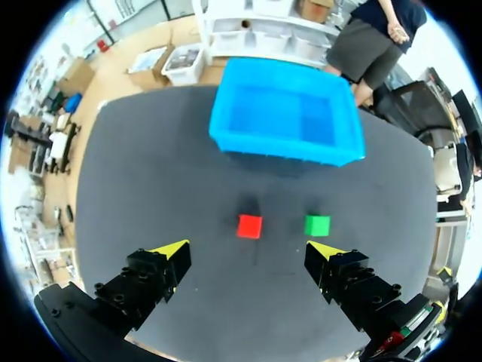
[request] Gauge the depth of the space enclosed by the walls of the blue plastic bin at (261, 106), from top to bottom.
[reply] About 70mm
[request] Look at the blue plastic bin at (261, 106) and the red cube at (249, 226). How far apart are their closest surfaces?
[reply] About 92mm
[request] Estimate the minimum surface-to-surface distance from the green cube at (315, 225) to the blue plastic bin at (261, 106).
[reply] About 84mm
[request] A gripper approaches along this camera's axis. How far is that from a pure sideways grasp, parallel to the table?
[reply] About 80°
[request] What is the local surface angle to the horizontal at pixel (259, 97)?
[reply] About 3°
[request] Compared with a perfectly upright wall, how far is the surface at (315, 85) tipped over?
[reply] About 3°
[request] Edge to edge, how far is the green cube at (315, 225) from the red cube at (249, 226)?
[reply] About 71mm
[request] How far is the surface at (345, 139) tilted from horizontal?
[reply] About 88°
